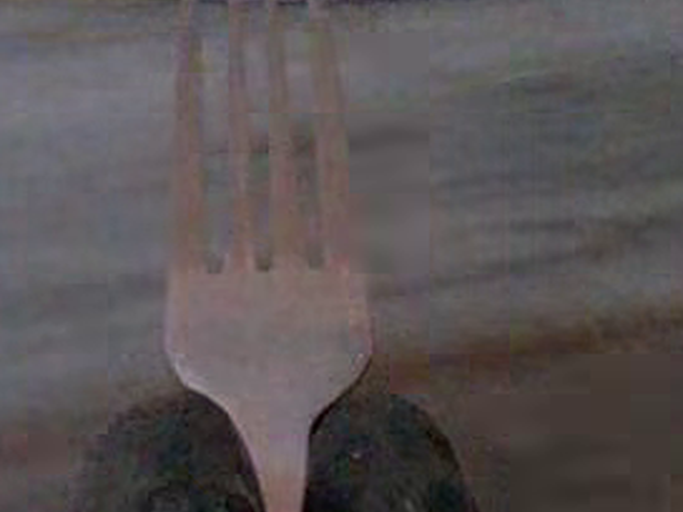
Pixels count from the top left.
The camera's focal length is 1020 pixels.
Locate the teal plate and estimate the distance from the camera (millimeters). can't see any teal plate
